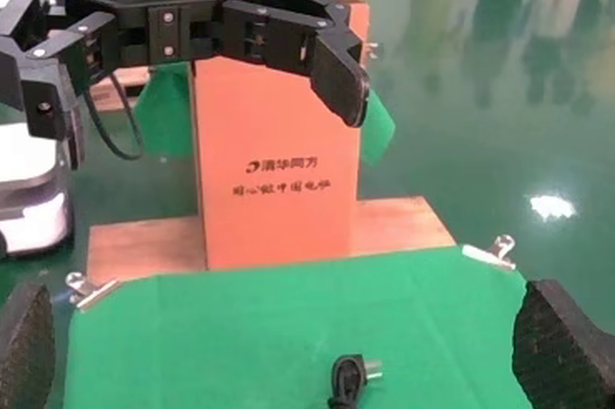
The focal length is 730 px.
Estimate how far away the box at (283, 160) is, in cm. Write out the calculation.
Physical size: about 35.1 cm
Opposite edges: (197, 164), (359, 157)
Size in the image = sqrt((359 - 197)^2 + (164 - 157)^2) = 162 px
Depth = focal length * physical size / size in the image = 730 * 35.1 / 162 = 158.2 cm
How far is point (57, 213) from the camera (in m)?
2.003
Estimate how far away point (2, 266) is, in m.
2.027
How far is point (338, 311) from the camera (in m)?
0.833
